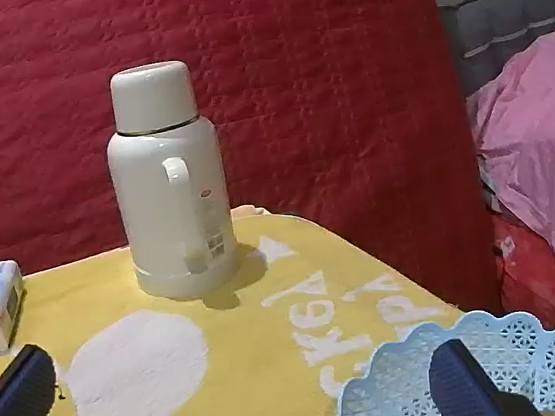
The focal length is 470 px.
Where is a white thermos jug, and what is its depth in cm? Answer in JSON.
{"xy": [163, 155], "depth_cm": 45.6}
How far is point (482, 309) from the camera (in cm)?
124.2
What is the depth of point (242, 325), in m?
0.445
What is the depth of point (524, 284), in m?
1.141
